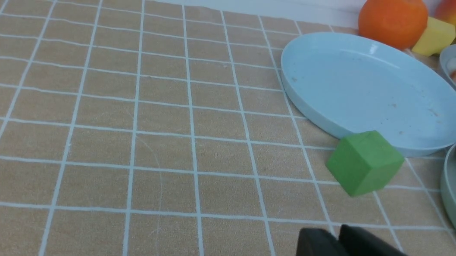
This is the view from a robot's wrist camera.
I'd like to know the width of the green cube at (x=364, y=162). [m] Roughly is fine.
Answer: 0.05
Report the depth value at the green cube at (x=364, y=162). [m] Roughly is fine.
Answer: 0.28
